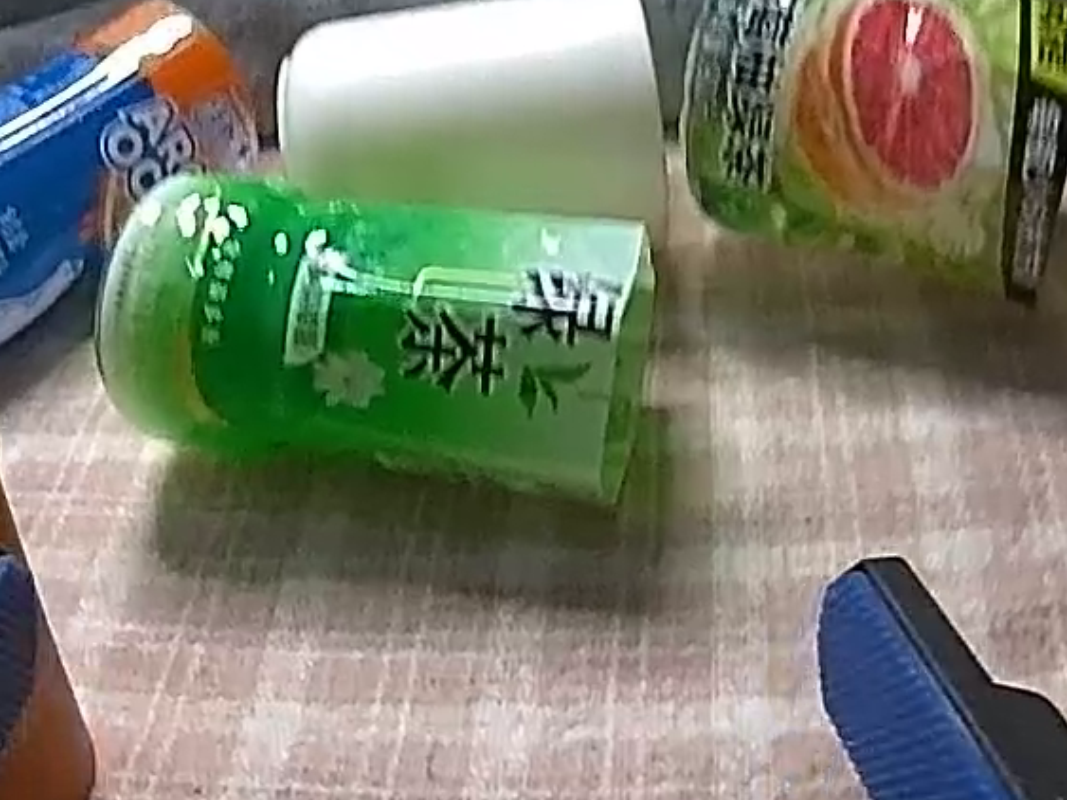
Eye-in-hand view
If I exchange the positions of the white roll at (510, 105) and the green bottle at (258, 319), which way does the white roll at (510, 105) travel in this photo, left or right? Left.
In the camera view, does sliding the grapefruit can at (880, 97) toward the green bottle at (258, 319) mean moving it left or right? Left.
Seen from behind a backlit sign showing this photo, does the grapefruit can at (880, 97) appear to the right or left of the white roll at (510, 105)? Left.
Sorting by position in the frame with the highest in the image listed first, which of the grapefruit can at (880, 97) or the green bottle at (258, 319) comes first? The grapefruit can.
